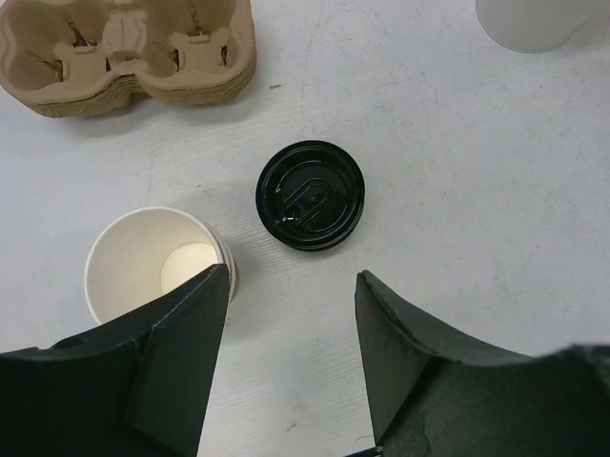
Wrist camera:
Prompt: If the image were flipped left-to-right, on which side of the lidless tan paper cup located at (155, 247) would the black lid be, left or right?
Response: left

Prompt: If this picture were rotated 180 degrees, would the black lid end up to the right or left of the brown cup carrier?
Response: left

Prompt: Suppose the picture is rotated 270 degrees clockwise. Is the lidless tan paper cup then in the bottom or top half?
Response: bottom

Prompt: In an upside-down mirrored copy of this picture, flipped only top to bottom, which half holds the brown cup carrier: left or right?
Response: left

